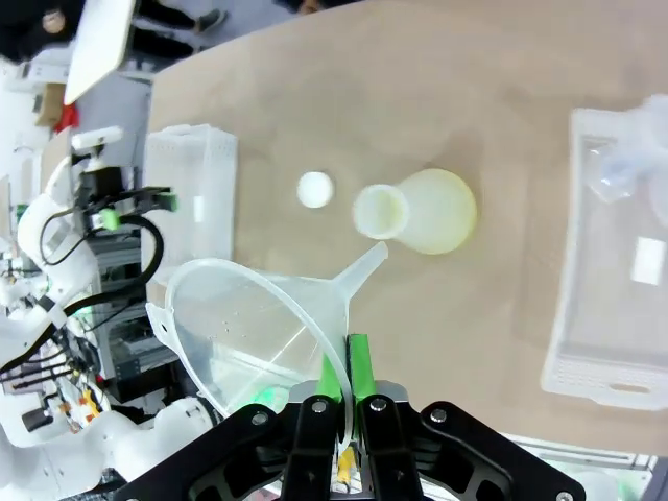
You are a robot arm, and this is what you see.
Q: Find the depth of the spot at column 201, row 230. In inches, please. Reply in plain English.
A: About 24.2 in.
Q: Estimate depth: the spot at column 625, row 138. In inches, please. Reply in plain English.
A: Depth: 12.7 in.
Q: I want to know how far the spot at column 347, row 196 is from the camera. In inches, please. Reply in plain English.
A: It's about 20.7 in away.
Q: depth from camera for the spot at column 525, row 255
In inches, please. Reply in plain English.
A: Maybe 16.0 in.
